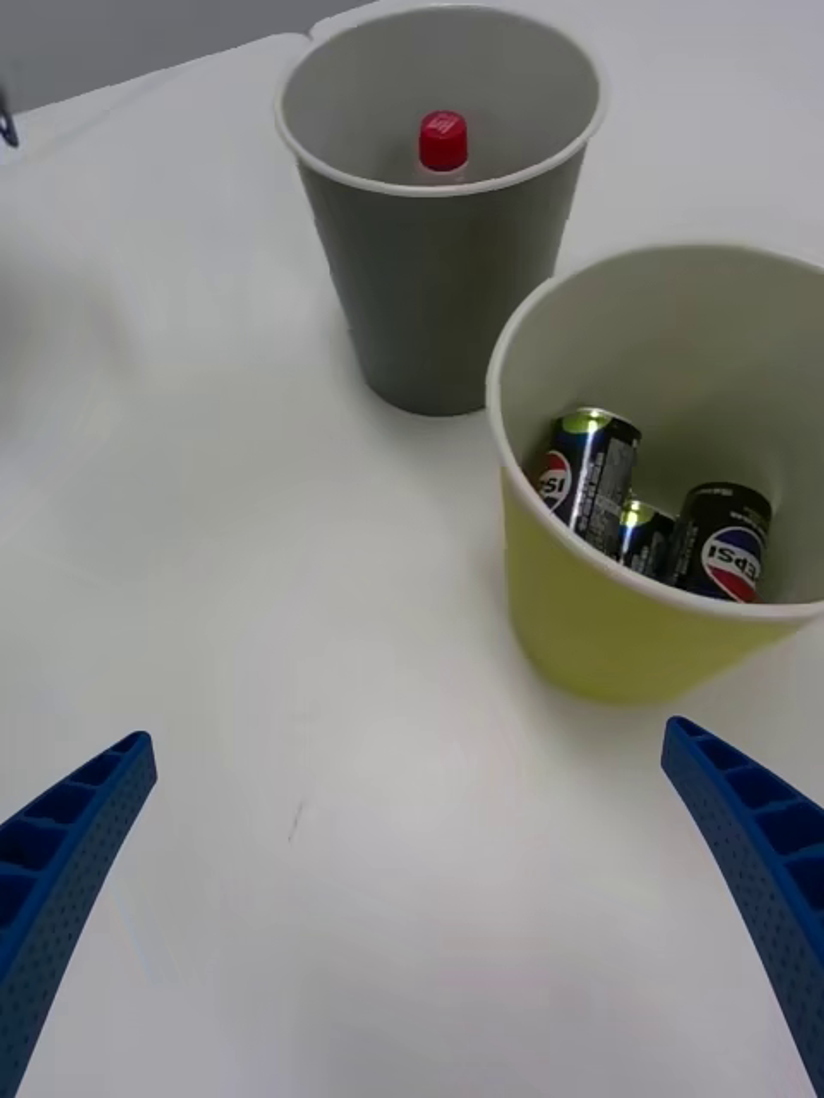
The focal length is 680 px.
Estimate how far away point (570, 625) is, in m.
0.347
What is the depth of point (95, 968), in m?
0.393
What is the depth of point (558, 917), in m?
0.396
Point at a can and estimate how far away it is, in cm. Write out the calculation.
Pixel: (584, 467)
Endpoints: (531, 466), (628, 486)
Size in the image = √((628 − 531)² + (486 − 466)²) = 99 px
Physical size ≈ 5.9 cm
Distance = focal length × physical size ÷ size in the image = 680 × 5.9 ÷ 99 = 40.5 cm
